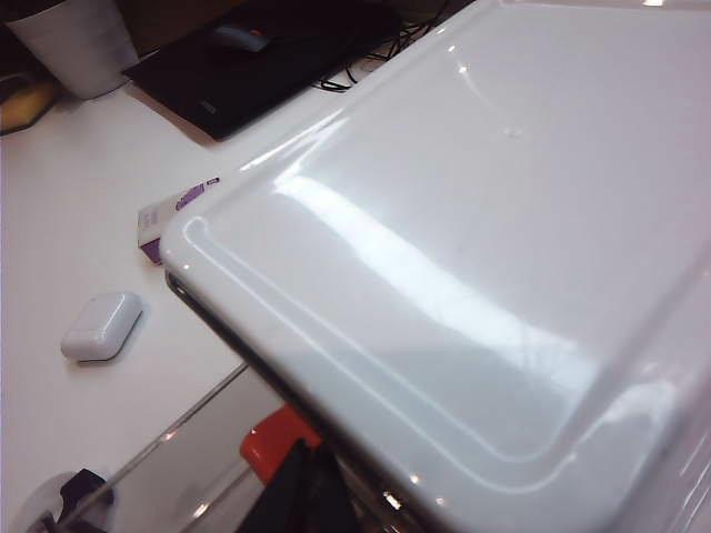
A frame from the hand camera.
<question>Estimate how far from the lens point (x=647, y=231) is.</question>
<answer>0.094 m</answer>
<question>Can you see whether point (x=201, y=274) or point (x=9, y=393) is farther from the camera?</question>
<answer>Point (x=9, y=393)</answer>
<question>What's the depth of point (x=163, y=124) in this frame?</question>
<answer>0.641 m</answer>
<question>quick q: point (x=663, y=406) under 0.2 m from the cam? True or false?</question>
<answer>True</answer>
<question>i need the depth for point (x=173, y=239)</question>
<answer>0.135 m</answer>
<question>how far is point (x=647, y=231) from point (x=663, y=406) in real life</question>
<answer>0.035 m</answer>
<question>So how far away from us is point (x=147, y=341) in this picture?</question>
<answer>0.358 m</answer>
